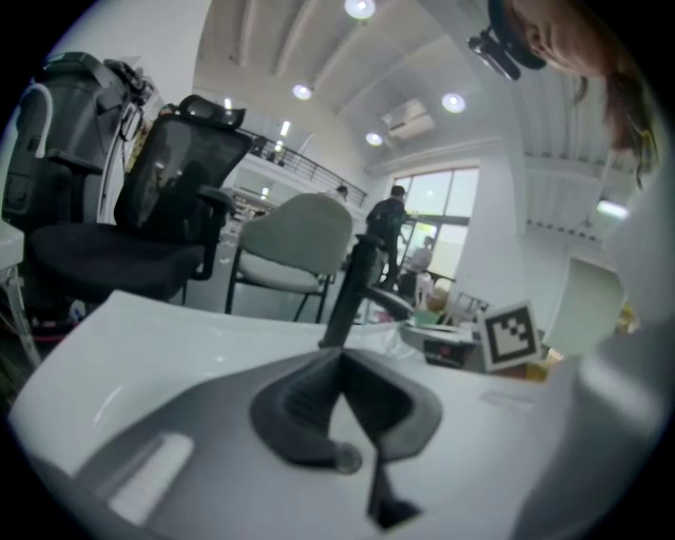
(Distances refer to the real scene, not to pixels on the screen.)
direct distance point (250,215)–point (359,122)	16.6 feet.
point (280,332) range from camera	0.8 feet.
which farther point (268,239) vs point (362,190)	Point (362,190).
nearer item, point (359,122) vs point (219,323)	Point (219,323).
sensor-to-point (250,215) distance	14.8 feet.
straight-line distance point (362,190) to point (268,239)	21.7 feet.
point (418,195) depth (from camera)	15.5 feet.
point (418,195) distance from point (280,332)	19.2 feet.
